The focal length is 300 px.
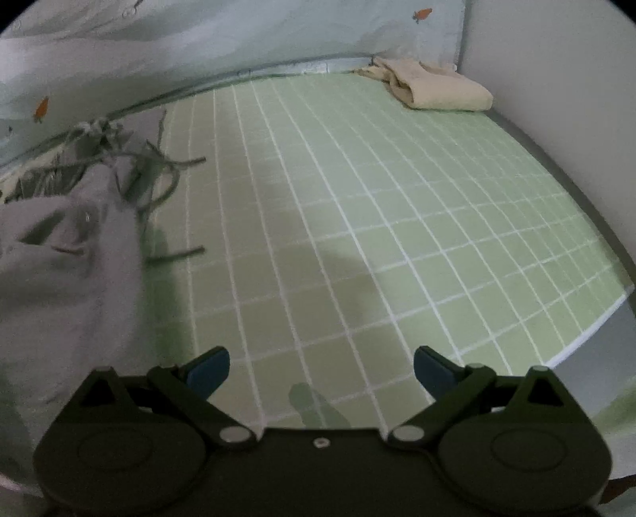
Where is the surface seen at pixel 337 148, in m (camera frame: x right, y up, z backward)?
(0.017, 0.155, -0.348)

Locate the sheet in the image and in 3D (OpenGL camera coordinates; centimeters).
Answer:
[357, 199], at (3.5, 7.4, -29.4)

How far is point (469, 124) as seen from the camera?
0.426m

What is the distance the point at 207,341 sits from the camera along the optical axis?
0.204m

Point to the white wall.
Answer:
(557, 79)

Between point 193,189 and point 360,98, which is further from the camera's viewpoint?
point 360,98

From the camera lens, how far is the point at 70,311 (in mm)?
194

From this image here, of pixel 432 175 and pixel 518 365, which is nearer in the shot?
pixel 518 365

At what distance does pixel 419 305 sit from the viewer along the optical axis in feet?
0.745

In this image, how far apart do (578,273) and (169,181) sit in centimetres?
50.0

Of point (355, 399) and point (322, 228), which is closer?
point (355, 399)

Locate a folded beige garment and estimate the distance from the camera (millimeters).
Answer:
(433, 87), 417 millimeters

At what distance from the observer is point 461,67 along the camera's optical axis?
0.532 meters

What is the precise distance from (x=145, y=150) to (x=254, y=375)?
321mm

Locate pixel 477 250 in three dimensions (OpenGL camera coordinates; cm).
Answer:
(15.0, 2.2, -26.1)

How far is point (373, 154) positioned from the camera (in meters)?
0.343

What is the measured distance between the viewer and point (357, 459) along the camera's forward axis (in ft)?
0.157

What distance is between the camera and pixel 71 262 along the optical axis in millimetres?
224

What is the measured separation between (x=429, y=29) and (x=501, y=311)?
64.5cm

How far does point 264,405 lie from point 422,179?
0.285 meters
